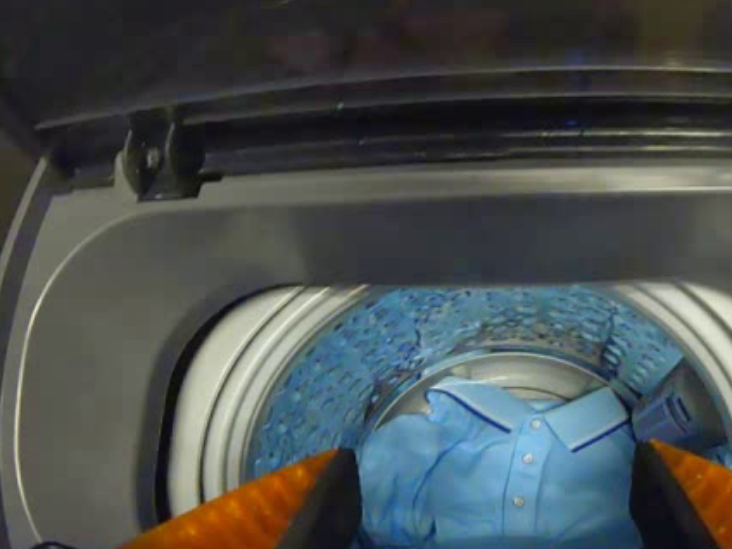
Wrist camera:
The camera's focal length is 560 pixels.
The spot at pixel 501,261 has a depth from the camera of 18.8 centimeters.
The estimated depth of the top-loading washing machine at 508,242 from the camera is 17.8 centimeters.
The z-distance from the camera to the spot at pixel 175,87 is 19.2 centimeters.
From where the picture was taken, the spot at pixel 225,78 is about 18.5 centimeters away.
Along the camera's viewing axis, the spot at pixel 271,178 is 19.0 centimeters out.
